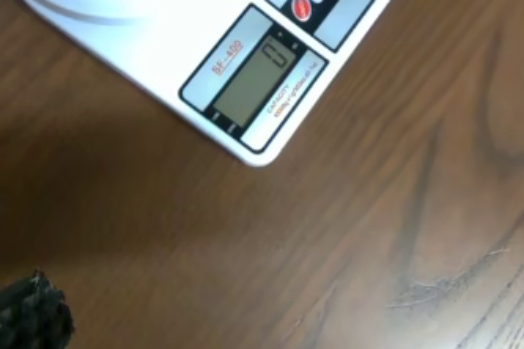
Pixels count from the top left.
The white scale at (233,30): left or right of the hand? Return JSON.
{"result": "left"}
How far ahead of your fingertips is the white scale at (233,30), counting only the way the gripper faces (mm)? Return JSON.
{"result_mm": 206}
